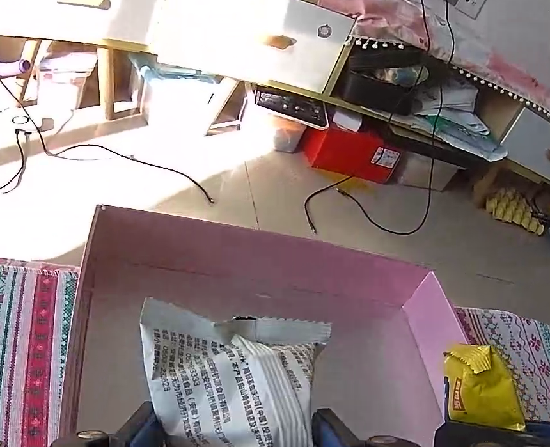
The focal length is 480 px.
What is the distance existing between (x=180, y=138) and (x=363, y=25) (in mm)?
495

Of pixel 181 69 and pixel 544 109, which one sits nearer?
pixel 181 69

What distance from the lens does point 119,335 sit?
10.30 inches

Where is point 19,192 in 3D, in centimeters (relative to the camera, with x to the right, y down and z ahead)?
(-46.4, -7.2, 78.9)

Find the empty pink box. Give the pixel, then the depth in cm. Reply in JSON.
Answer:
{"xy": [252, 268], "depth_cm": 32.9}

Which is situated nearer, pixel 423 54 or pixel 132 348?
pixel 132 348

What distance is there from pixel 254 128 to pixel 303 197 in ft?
0.76

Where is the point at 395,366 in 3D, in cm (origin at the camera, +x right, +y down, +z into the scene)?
(8.9, 10.1, 32.8)

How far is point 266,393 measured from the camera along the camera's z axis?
133 millimetres

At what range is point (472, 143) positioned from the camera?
1177mm

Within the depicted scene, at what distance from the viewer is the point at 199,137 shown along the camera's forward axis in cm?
113.3

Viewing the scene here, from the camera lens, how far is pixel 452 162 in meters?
1.29

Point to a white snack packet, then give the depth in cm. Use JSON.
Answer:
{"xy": [233, 399], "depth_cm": 13.1}

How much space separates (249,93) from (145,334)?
3.509 ft

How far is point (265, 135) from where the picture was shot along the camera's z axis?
119.0 cm

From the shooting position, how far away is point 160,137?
3.545 feet

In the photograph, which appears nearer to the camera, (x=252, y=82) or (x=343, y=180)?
(x=252, y=82)

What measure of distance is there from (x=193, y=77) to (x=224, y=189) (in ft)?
0.94

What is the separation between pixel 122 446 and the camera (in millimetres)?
98

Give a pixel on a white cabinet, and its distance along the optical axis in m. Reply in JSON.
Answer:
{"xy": [164, 16], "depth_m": 0.905}
